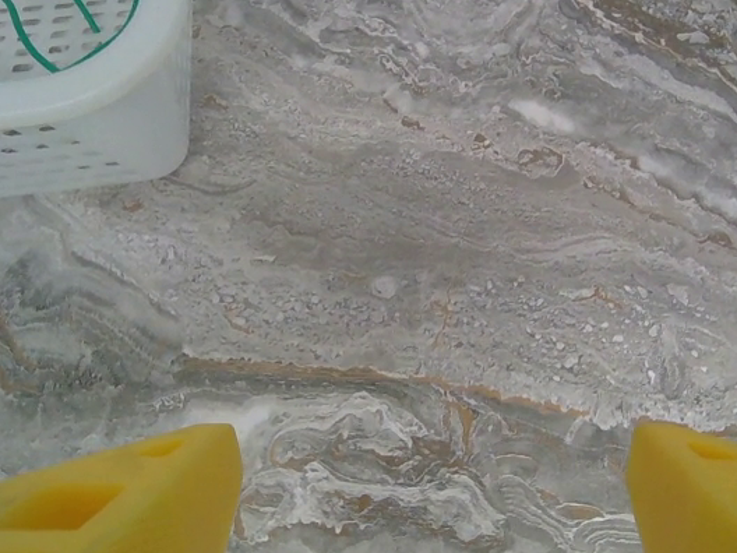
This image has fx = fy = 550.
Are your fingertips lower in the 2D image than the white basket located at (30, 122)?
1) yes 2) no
1) yes
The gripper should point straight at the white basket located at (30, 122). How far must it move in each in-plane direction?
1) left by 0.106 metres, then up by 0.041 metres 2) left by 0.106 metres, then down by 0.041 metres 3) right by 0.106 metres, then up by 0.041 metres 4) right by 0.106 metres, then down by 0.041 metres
1) left by 0.106 metres, then up by 0.041 metres
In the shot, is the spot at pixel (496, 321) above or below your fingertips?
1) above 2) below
1) above
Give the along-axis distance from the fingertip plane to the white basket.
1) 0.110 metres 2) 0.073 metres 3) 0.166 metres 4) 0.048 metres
2) 0.073 metres
